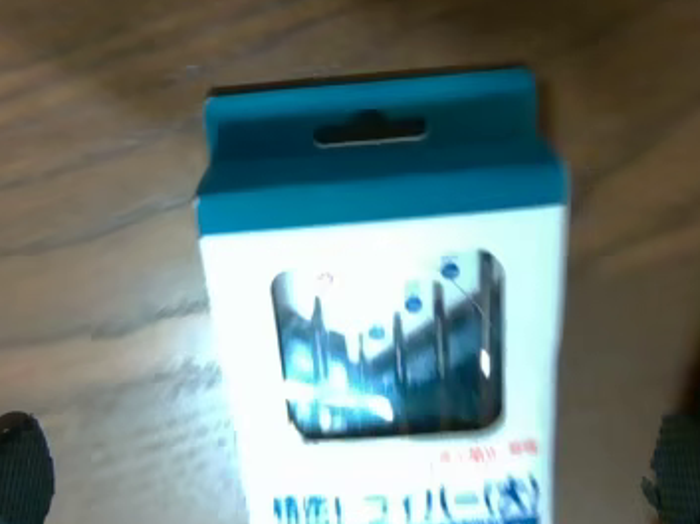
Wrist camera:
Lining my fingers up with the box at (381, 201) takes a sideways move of 0.8 centimeters right.
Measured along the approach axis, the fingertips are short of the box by 4.9 centimeters.
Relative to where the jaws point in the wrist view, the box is 2.2 centimeters up.
